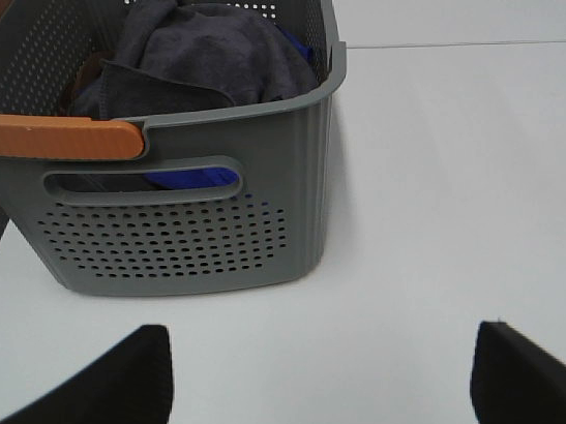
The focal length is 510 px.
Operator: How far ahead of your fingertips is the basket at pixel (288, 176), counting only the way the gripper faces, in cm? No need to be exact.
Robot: around 22 centimeters
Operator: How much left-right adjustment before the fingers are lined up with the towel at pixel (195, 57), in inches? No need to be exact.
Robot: left by 5 inches
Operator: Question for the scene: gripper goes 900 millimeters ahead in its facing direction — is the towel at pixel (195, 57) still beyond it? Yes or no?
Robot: no
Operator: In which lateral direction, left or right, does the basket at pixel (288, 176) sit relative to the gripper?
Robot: left
